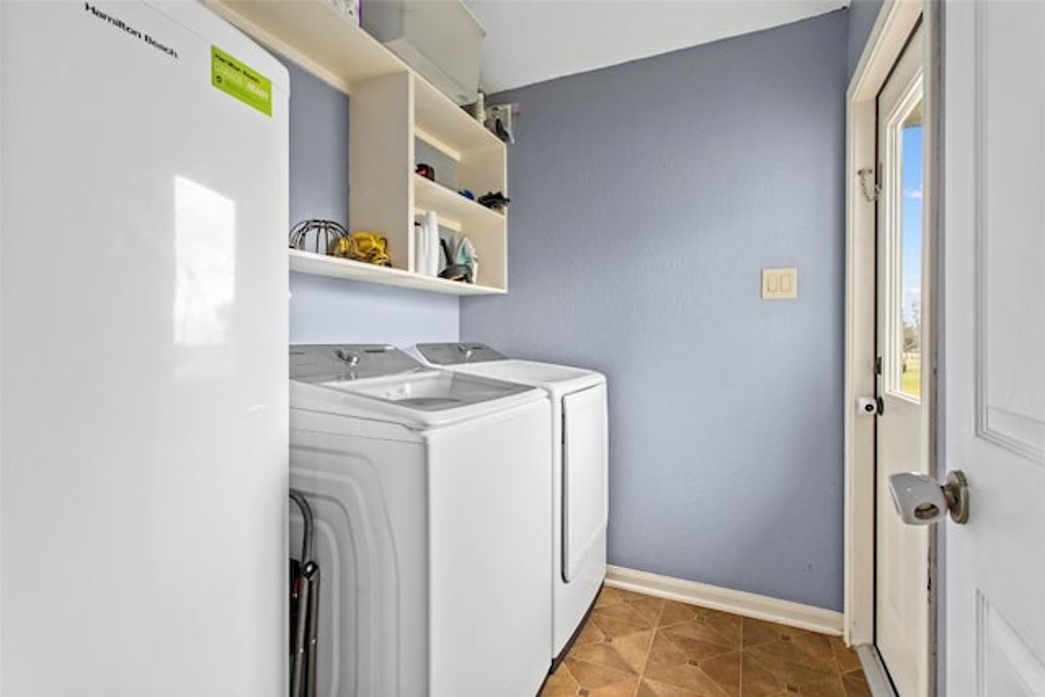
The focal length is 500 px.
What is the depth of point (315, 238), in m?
1.746
